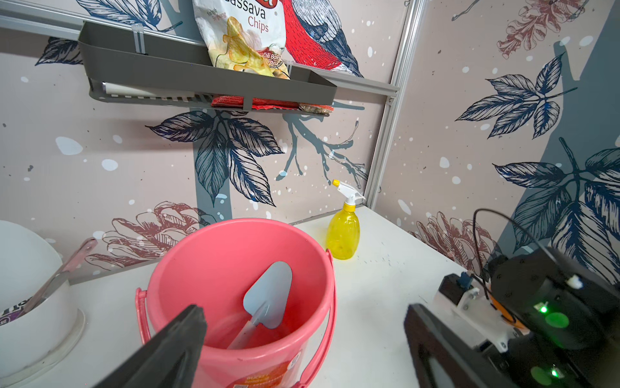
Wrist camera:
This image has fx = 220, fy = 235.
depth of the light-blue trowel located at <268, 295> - 35 centimetres
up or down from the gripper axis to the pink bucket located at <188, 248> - down
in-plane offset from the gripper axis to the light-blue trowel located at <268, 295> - left: 6 centimetres and down: 21 centimetres
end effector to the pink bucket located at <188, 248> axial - 17 centimetres
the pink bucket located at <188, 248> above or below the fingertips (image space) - above
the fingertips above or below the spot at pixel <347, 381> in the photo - above
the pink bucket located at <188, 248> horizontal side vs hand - left
